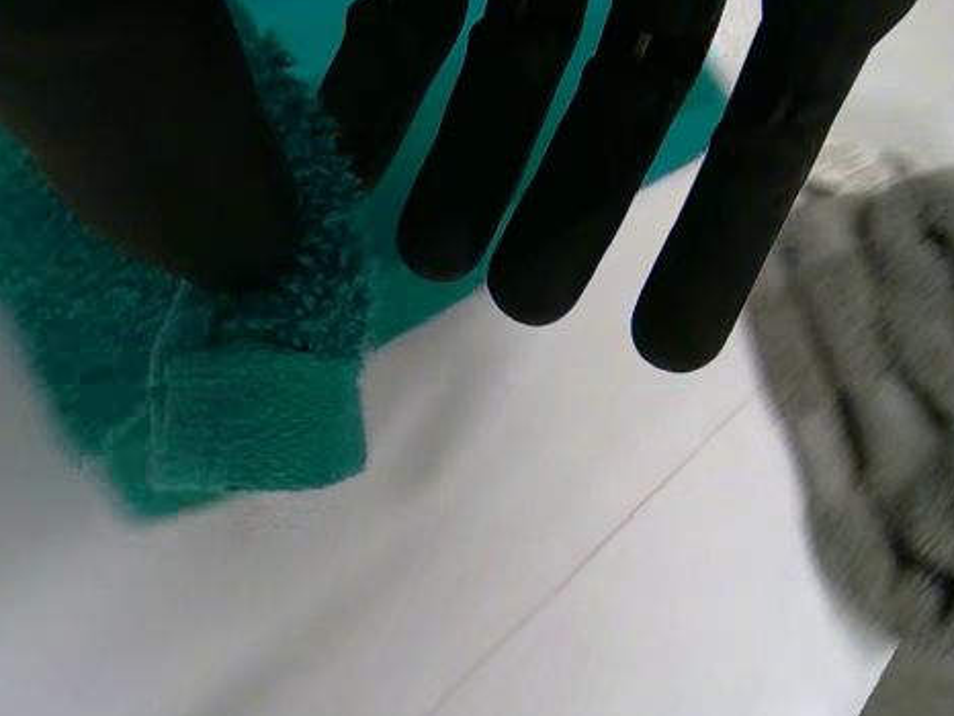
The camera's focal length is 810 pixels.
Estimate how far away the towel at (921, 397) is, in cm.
28.9
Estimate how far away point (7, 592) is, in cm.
16.5
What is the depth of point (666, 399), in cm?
28.2
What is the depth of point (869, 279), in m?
0.29
